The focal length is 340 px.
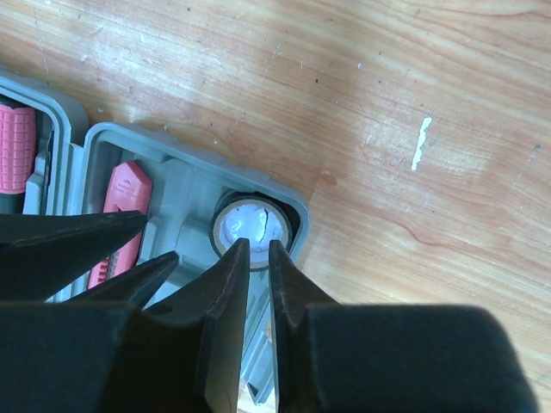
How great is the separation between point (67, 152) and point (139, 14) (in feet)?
0.26

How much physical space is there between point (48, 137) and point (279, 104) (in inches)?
5.37

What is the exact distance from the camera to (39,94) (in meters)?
0.17

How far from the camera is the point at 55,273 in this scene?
0.420ft

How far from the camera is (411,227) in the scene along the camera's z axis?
0.583 ft

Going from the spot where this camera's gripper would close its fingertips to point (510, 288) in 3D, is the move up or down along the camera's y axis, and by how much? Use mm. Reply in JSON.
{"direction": "down", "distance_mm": 26}

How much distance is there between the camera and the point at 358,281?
7.67 inches

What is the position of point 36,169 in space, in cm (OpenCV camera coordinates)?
(-13.8, -2.1, 19.3)

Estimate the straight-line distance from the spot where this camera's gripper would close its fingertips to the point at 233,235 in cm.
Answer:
3.2

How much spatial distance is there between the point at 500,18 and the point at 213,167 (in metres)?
0.14

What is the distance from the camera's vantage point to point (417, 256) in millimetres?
183

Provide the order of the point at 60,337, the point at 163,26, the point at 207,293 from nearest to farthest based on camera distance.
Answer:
the point at 60,337 → the point at 207,293 → the point at 163,26

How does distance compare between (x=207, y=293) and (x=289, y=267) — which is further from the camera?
(x=289, y=267)

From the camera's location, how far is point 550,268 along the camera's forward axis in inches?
6.75

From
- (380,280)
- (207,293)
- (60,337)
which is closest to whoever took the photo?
(60,337)

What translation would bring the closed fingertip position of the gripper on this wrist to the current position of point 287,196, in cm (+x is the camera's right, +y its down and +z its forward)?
(1.4, -2.3, 1.1)

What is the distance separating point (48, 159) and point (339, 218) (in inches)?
6.49

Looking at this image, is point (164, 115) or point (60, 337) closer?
point (60, 337)

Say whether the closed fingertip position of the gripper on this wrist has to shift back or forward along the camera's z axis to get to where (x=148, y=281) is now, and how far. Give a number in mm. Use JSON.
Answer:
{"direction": "back", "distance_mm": 18}

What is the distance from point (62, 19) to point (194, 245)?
5.43 inches

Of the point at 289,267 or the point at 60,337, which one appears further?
the point at 289,267

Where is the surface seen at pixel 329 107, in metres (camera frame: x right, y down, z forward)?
(0.028, -0.047, 0.164)

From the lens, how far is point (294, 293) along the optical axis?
86 mm

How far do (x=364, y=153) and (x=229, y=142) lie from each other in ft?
0.23

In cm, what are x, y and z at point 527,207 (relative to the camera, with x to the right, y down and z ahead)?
(12.5, 0.2, 16.3)

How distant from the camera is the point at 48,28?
0.18 metres

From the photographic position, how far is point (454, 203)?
16.9 cm
